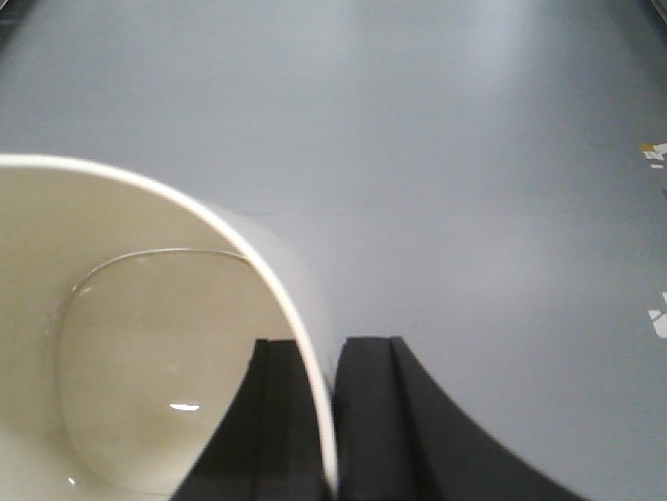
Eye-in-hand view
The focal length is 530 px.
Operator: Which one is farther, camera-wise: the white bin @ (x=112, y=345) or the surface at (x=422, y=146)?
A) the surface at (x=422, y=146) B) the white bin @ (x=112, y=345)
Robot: A) the surface at (x=422, y=146)
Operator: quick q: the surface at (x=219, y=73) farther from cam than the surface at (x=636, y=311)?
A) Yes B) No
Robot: A) Yes
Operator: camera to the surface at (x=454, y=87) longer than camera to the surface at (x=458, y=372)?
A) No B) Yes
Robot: B) Yes
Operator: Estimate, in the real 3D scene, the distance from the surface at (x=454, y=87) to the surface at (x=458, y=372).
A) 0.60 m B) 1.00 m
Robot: B) 1.00 m
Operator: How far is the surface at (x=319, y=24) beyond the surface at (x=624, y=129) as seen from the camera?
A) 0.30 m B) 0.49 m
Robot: B) 0.49 m
